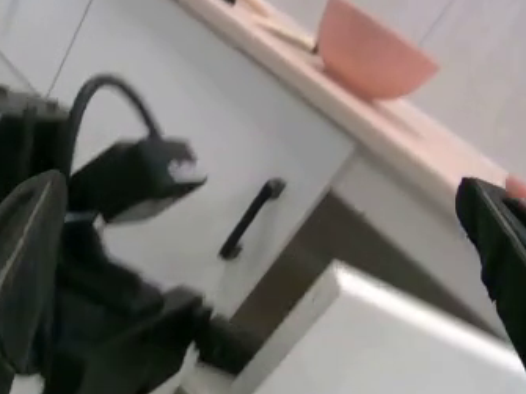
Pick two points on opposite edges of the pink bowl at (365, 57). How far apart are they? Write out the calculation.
Actual span ≈ 12.2 cm
Edge pixels: (318, 27), (413, 88)
Span in pixels = sqrt((413 - 318)^2 + (88 - 27)^2) = 113 px
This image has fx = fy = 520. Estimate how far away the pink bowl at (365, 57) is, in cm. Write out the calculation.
Distance from the camera = focal length * actual span / span in pixels = 520 * 12.2 / 113 = 56.1 cm
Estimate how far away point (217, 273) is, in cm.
55.1
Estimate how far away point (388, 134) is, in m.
0.44
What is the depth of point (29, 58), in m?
0.72
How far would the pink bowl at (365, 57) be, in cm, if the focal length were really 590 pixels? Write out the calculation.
Distance from the camera = focal length * actual span / span in pixels = 590 * 12.2 / 113 = 63.7 cm
